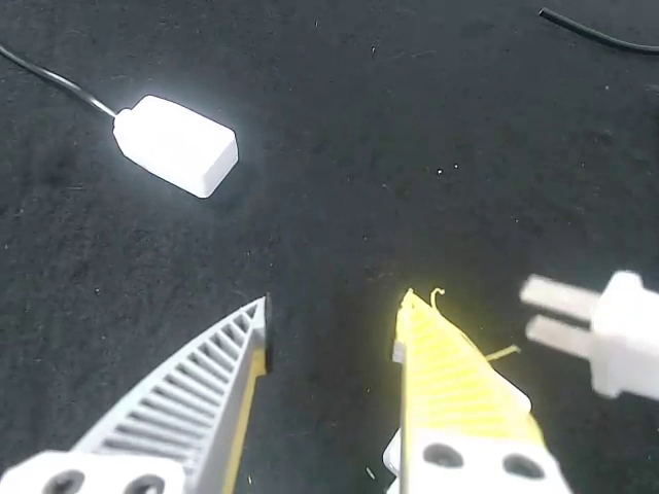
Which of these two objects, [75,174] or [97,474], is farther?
[75,174]

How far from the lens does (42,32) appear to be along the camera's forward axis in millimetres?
261

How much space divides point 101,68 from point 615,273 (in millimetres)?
273

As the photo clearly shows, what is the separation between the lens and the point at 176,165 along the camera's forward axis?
20.1cm

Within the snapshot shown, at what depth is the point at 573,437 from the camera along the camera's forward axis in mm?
176

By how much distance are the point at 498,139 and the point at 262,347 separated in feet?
0.629

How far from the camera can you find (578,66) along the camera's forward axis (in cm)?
27.5

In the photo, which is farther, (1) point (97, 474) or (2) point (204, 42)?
(2) point (204, 42)

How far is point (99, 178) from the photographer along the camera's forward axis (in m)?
0.216

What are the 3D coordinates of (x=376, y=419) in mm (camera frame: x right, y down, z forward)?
(22, 67, 175)

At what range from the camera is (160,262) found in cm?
19.8

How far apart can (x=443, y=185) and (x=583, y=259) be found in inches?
2.78

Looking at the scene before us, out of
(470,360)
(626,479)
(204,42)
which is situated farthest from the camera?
(204,42)

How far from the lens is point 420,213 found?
21.9 centimetres

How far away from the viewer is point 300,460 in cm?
16.7

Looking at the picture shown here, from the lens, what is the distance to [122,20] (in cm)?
27.0

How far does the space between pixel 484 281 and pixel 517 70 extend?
0.454 feet

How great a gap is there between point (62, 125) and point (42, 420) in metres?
0.138

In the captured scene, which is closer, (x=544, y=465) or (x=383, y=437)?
(x=544, y=465)

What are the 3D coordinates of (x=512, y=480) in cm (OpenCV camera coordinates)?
(2.9, 3.6, 7.1)

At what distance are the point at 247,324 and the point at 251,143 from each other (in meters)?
0.143

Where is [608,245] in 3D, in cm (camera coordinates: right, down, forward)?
(13.4, 0.2, 21.8)

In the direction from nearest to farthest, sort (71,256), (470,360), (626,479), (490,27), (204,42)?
(470,360) < (626,479) < (71,256) < (204,42) < (490,27)
